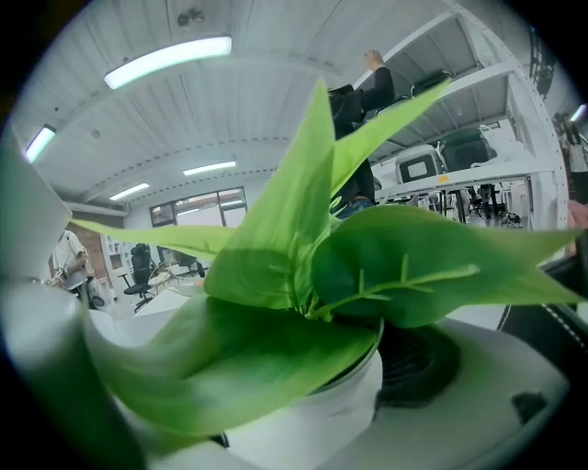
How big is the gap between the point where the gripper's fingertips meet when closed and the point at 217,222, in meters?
5.589

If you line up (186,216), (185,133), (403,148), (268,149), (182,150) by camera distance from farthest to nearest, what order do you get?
(186,216) → (268,149) → (182,150) → (185,133) → (403,148)

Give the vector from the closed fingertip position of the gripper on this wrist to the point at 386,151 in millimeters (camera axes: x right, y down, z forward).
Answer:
(887, -923, 1022)

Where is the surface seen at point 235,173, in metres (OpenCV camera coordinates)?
(-2.299, -2.327, 4.576)

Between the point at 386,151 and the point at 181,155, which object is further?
the point at 181,155

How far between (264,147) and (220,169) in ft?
5.853

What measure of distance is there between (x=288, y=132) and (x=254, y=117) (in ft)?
3.145

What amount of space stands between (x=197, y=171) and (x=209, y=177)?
5.412 ft

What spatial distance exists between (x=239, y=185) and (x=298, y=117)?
3460 mm

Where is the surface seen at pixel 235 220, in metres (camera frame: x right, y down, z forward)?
(-2.411, -0.641, 5.046)

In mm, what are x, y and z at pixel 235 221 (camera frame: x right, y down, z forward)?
(-2410, -606, 5045)

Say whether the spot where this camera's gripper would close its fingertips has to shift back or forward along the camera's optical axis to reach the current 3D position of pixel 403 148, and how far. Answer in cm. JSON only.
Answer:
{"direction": "forward", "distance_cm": 93.5}

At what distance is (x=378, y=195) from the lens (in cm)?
92.5

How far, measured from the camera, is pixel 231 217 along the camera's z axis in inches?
196.19

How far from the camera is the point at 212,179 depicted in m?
4.449

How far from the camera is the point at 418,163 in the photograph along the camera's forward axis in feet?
2.255

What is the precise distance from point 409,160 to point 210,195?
571.4 centimetres

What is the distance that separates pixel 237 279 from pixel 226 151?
4040 millimetres

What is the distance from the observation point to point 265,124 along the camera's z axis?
237.7 cm

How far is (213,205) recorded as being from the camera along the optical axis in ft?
15.364

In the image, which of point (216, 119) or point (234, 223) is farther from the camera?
point (234, 223)

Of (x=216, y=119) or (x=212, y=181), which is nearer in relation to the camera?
(x=216, y=119)

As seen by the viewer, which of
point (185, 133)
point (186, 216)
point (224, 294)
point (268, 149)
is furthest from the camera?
point (186, 216)

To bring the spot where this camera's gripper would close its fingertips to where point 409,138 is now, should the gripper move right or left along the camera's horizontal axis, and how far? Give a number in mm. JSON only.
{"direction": "right", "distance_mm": 949}

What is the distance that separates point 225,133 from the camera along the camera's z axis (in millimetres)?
2304

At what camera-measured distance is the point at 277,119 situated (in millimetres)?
2309

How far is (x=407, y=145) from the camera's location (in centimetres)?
98.0
